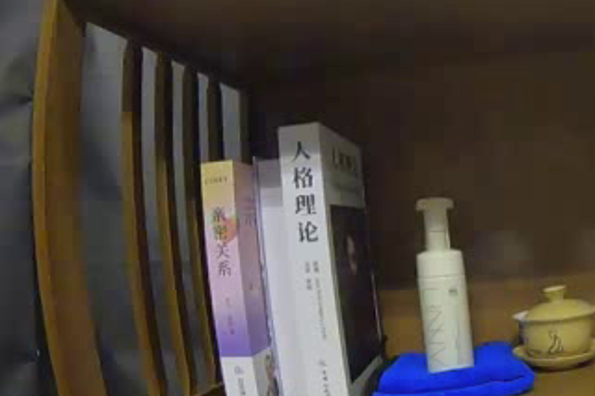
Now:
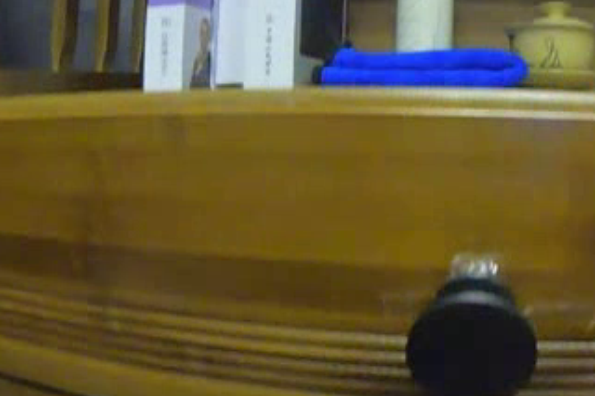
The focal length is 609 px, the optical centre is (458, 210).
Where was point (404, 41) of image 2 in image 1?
[433, 349]
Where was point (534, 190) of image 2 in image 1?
out of view
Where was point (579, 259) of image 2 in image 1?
out of view
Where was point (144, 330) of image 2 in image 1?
out of view
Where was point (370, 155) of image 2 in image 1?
out of view
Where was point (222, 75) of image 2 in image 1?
out of view
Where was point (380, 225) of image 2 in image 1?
out of view
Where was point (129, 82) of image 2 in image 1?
out of view
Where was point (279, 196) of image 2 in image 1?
out of view
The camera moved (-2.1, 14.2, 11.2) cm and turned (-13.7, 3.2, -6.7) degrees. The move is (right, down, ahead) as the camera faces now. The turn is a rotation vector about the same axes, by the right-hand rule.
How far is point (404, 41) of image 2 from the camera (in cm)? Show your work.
Same point in image 1: (433, 349)
Lens distortion: too large to triangulate
Estimated depth: about 42.7 cm
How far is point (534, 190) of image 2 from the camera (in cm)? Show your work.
Same point in image 1: out of view, so can't triangulate
Estimated depth: about 19.7 cm
